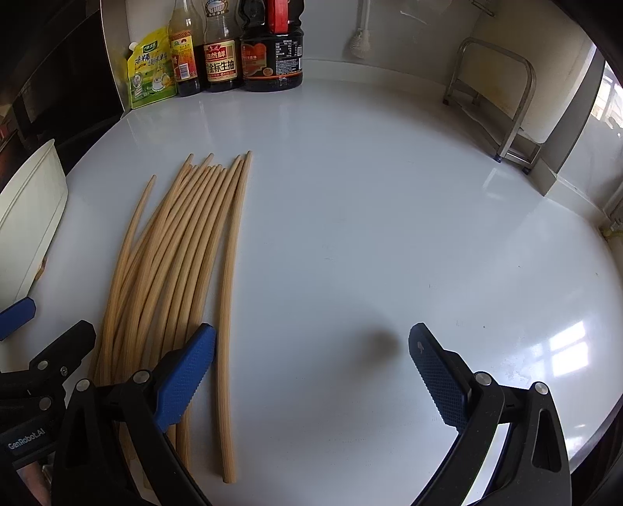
Seen from the camera, of the spot at (x=250, y=317) and the spot at (x=493, y=130) the further one is the spot at (x=493, y=130).
Of the spot at (x=220, y=175) and the spot at (x=418, y=402), the one sitting further away is the spot at (x=220, y=175).
The photo places the spot at (x=263, y=220) at a depth of 15.7 cm.
Seen from the camera, of the spot at (x=136, y=141) and the spot at (x=509, y=205) the further one is the spot at (x=136, y=141).
From the spot at (x=418, y=402) to the spot at (x=136, y=141) it is 40.9 cm.
